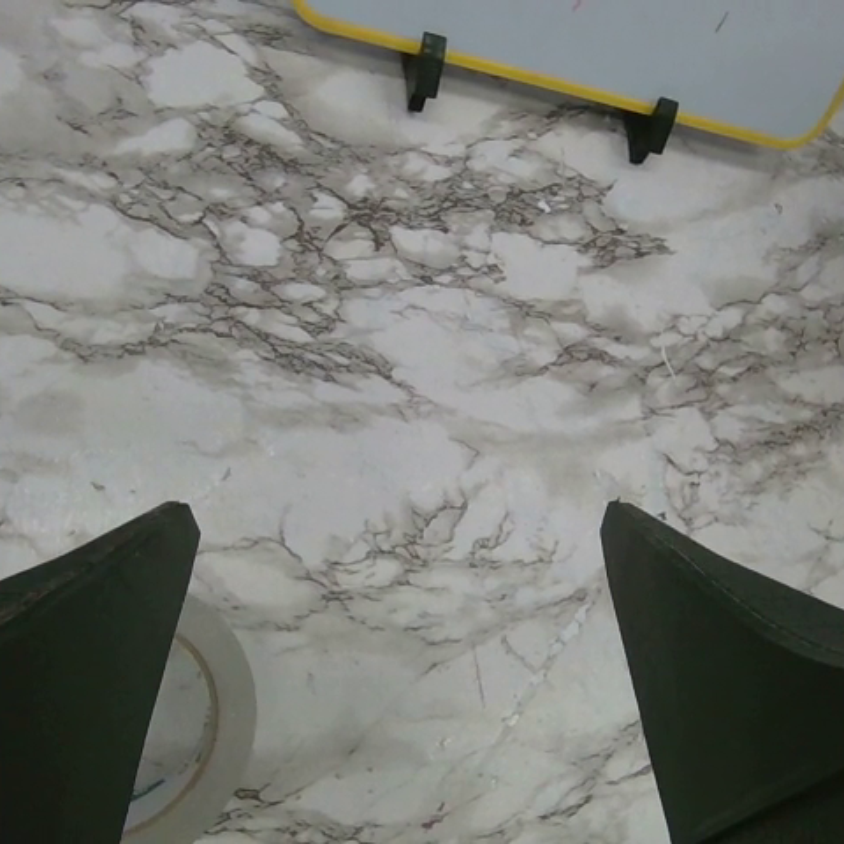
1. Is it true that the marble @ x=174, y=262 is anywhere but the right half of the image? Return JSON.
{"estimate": "yes"}
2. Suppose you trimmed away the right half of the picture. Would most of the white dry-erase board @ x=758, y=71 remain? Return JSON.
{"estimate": "no"}
